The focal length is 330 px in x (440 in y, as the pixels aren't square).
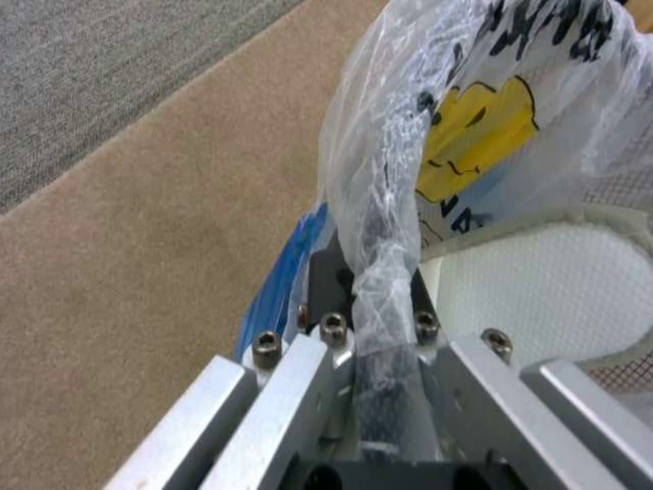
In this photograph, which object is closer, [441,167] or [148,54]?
[441,167]

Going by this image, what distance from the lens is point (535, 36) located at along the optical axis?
137 mm

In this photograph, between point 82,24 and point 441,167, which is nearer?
point 441,167

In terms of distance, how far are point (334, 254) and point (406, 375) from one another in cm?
4.7

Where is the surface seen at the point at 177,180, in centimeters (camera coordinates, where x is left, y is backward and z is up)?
(20.7, -45.3, 6.9)

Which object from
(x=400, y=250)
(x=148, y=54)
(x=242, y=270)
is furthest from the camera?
(x=148, y=54)

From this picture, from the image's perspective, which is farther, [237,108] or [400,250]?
[237,108]

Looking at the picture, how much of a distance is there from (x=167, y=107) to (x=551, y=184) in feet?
1.593

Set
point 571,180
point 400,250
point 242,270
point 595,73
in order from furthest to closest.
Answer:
point 242,270, point 571,180, point 595,73, point 400,250

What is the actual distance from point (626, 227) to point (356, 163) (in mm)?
157

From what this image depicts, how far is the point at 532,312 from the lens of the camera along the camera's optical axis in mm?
193

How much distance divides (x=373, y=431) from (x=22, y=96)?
564 mm

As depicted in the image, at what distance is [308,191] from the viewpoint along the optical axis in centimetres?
51.2

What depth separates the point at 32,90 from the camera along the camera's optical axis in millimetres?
434

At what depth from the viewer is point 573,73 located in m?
0.146

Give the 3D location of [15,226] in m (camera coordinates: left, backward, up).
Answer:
(0.362, -0.377, 0.018)

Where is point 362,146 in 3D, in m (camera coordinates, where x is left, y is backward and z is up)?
(-0.012, -0.115, 0.026)

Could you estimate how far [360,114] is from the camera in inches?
4.76

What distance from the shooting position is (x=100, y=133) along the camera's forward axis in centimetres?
44.5

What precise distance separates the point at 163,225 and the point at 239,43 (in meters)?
0.283

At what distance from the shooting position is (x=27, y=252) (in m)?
0.372

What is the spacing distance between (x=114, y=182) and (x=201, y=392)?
1.435 feet

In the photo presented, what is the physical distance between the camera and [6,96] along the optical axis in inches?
16.54
